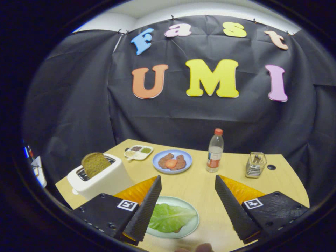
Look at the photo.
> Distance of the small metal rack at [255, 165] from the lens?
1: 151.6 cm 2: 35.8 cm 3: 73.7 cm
2
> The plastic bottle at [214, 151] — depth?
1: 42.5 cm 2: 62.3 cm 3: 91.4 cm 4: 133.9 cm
1
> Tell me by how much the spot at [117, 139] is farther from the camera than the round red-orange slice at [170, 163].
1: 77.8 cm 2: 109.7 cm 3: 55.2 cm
3
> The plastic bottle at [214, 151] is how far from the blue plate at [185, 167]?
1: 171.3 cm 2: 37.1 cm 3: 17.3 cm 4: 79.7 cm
3
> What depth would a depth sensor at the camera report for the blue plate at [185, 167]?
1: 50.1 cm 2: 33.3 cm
1
